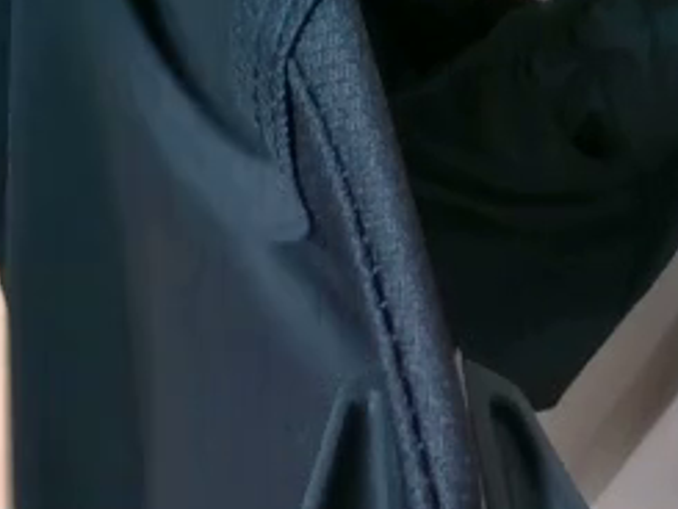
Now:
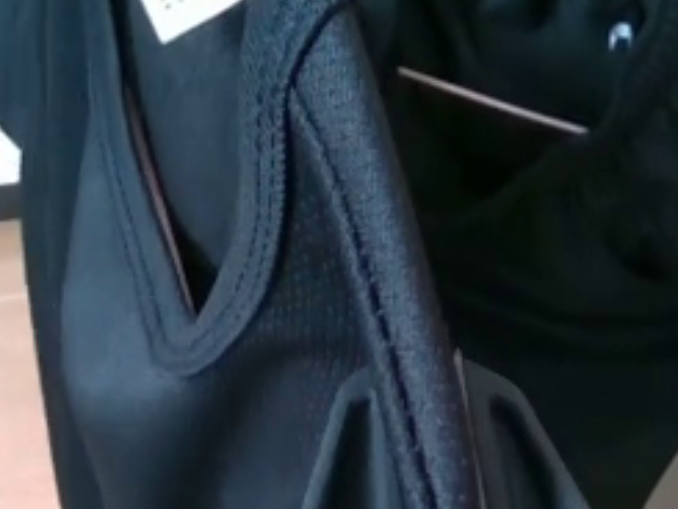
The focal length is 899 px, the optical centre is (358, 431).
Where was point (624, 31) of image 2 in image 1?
out of view
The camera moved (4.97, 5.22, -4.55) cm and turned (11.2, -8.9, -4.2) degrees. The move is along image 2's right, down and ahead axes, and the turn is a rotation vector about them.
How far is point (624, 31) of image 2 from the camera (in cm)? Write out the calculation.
Match in image 1: out of view, so can't triangulate
Depth ~ 55.4 cm
